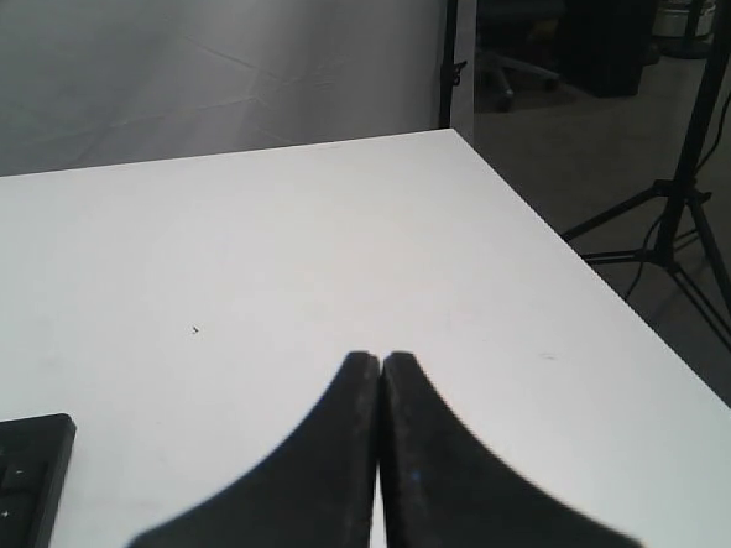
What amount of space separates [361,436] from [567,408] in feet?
0.977

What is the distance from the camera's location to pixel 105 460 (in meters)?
0.333

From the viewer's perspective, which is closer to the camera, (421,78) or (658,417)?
(658,417)

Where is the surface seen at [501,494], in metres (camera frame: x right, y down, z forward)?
(0.015, 0.024, 0.067)

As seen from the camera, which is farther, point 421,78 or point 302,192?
point 421,78

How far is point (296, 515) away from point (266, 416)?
0.994ft

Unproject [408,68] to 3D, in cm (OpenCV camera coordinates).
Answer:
(8.1, -38.6, 113.7)

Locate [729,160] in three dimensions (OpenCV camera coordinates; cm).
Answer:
(152.0, -47.6, 254.2)

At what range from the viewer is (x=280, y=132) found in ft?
3.707

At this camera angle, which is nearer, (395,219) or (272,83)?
(395,219)

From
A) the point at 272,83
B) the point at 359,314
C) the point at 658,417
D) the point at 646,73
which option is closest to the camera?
the point at 658,417

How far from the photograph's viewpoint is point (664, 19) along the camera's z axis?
3882 mm

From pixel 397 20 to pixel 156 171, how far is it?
2.067ft

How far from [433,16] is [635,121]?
2.275 metres

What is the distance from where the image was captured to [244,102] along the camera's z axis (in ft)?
3.547

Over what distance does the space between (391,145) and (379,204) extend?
14.3cm

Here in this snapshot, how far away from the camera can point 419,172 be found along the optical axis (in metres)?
0.616

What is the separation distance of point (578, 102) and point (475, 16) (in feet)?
7.745

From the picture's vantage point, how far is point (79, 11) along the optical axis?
93.9 centimetres

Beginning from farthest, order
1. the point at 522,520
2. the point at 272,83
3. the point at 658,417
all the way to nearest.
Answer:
the point at 272,83 → the point at 658,417 → the point at 522,520

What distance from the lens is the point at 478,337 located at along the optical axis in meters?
0.406

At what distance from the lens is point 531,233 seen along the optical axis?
0.514 metres

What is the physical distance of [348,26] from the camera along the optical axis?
3.473ft
